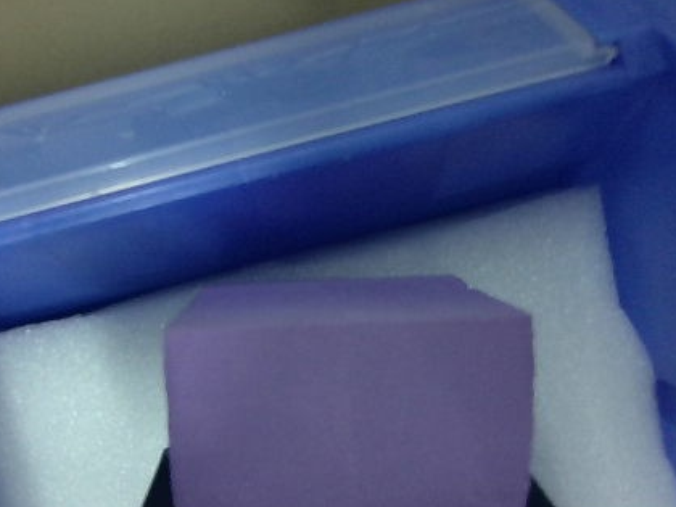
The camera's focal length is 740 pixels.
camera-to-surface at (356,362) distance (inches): 4.9
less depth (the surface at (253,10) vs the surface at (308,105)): surface at (308,105)
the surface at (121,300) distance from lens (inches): 7.3
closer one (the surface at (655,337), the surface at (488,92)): surface at (488,92)
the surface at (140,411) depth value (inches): 7.2
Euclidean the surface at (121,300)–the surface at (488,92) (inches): 4.0
